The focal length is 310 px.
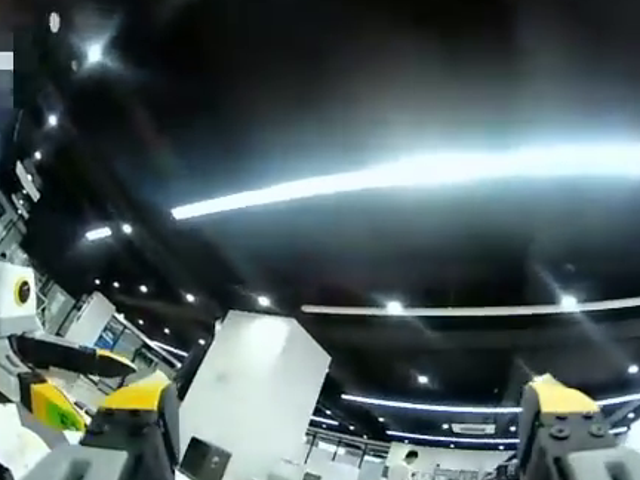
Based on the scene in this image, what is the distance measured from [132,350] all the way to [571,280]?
7.749 meters

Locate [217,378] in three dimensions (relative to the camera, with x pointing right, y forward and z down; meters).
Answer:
(-1.176, 3.123, 1.545)

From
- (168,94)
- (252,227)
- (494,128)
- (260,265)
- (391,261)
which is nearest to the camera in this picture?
(494,128)

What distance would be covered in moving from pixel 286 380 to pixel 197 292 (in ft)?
6.017

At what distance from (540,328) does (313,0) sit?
141.20 inches

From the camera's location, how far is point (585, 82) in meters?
1.135

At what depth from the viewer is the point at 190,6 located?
1569 mm

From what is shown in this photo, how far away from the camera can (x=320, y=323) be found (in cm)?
380.3

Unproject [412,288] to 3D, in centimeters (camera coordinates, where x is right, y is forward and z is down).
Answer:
(88.5, 288.2, 46.8)

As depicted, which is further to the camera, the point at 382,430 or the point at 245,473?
the point at 382,430

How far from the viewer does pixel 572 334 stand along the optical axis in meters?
2.509

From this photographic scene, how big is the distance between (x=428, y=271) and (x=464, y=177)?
136.6cm

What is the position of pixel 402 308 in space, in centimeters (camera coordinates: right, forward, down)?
(78.2, 287.1, 66.7)

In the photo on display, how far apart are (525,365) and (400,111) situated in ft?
11.397

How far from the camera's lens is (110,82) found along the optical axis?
87.76 inches

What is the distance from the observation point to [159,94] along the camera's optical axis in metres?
2.184

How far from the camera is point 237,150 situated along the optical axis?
238.1 cm

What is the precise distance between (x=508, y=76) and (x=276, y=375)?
3288 mm

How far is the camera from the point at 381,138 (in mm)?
1933

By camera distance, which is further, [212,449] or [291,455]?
[291,455]

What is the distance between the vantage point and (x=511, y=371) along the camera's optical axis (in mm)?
3286

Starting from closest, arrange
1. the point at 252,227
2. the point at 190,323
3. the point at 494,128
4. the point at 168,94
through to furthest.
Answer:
the point at 494,128 < the point at 168,94 < the point at 252,227 < the point at 190,323

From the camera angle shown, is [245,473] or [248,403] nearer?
[245,473]
